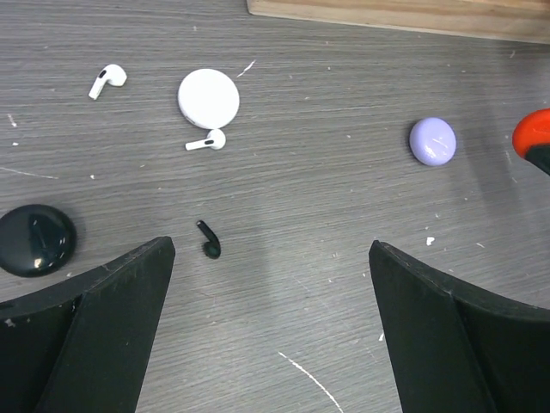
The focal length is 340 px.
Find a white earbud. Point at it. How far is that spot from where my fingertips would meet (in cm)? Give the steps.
Where the fingertips would meet: pixel (270, 246), depth ≈ 14.9 cm
White earbud: pixel (113, 75), depth ≈ 25.7 cm
Forward = object depth - fingertip depth = 25.7 - 14.9 = 10.8 cm
Right of the fingertips ≈ -12.2 cm
Down from the fingertips ≈ -11.9 cm
Distance = sqrt(forward^2 + right^2 + down^2) = sqrt(10.8^2 + (-12.2)^2 + (-11.9)^2) = 20.2 cm
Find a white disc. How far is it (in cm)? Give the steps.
Position in the image: (209, 101)
Edges: (186, 76), (230, 120)
Size in the image = sqrt((230 - 186)^2 + (120 - 76)^2) = 62 px
Real size ≈ 4.8 cm
Depth = focal length * real size / size in the image = 340 * 4.8 / 62 = 26.3 cm
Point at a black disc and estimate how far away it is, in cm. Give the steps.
Position in the image: (37, 232)
Edges: (38, 205), (38, 275)
Size in the image = 275 - 205 = 70 px
Real size ≈ 4.6 cm
Depth = focal length * real size / size in the image = 340 * 4.6 / 70 = 22.3 cm
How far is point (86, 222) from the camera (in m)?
0.246
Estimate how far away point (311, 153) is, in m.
0.308
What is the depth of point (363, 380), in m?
0.290
